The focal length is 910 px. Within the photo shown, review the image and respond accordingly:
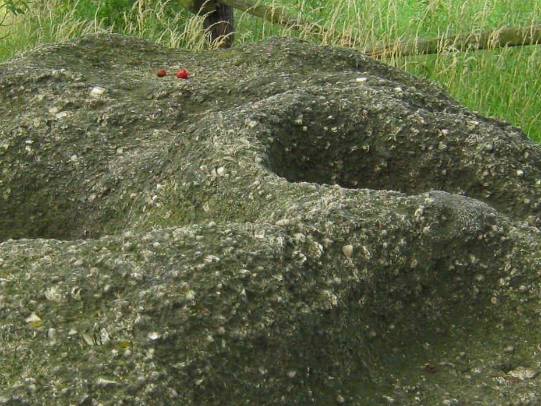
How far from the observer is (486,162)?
2.33m

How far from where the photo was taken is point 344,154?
2.41 meters

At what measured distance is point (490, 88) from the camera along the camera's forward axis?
5.53m

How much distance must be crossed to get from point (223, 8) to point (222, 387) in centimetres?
630

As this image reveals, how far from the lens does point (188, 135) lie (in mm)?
2372

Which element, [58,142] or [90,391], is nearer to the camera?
[90,391]

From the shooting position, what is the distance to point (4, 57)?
22.7ft

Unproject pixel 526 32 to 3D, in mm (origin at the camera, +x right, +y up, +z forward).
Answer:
(1466, 980, 5580)

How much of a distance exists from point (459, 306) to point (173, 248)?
0.60 m

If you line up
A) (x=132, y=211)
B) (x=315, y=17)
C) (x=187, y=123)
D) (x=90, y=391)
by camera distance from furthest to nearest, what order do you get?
1. (x=315, y=17)
2. (x=187, y=123)
3. (x=132, y=211)
4. (x=90, y=391)

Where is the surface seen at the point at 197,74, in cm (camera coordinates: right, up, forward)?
(-25, 42, 306)

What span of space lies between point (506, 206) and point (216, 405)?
1104 mm

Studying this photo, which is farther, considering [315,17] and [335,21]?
[315,17]

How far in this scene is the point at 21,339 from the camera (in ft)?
4.75

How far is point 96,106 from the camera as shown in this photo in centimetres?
266

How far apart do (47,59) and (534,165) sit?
1509mm

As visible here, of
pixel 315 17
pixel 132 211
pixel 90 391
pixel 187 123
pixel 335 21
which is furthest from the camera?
pixel 315 17

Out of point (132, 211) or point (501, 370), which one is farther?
point (132, 211)

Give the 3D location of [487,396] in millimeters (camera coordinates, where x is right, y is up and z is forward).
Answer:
(389, -352, 1688)

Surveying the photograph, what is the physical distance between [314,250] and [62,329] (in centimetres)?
51

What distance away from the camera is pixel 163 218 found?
7.05 feet

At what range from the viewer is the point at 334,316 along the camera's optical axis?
5.50 ft

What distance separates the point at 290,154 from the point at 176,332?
0.97m
